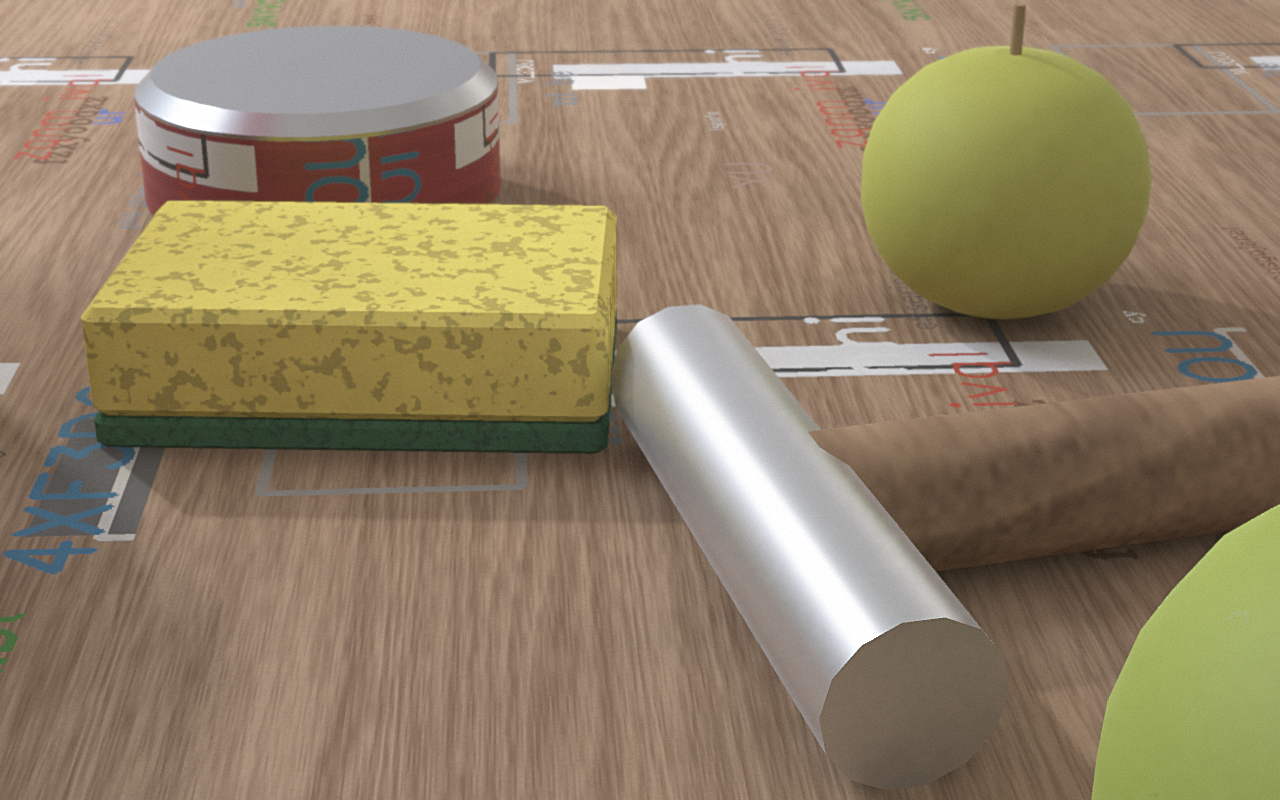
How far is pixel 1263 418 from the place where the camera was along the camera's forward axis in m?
0.311

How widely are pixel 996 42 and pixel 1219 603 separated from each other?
454 mm

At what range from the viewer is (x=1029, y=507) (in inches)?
11.82

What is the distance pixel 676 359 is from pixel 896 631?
0.091 m

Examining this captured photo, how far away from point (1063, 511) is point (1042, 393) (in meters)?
0.077

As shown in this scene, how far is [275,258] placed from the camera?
363mm

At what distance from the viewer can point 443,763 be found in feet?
0.869

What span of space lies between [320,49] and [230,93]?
0.041 m

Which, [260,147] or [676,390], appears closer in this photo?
[676,390]

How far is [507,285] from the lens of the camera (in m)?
0.352

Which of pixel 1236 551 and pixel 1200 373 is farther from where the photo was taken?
pixel 1200 373

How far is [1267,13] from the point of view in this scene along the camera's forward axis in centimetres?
65.2

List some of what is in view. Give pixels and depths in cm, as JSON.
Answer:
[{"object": "can", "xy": [320, 120], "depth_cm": 42.1}]

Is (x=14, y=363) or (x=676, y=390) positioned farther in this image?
(x=14, y=363)

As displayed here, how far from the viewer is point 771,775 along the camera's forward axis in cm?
26.3

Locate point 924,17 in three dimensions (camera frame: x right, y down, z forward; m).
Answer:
(0.095, -0.128, 0.645)

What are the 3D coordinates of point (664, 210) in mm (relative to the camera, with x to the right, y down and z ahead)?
(6, -46, 469)

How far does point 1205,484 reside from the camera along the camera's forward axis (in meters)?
0.308
